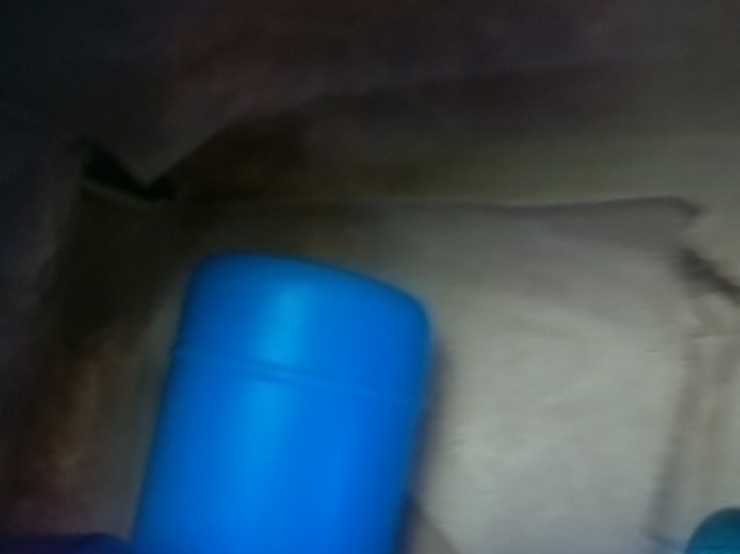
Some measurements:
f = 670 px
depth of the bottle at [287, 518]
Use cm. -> I'd say 7.6 cm.
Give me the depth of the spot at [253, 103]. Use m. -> I'd say 0.108 m.
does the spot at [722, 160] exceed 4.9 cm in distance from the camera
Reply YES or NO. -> YES
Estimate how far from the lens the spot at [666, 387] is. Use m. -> Somewhere near 0.094 m.
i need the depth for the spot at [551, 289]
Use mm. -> It's 103 mm away.
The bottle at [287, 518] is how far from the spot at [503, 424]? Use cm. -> 3.8 cm or so.
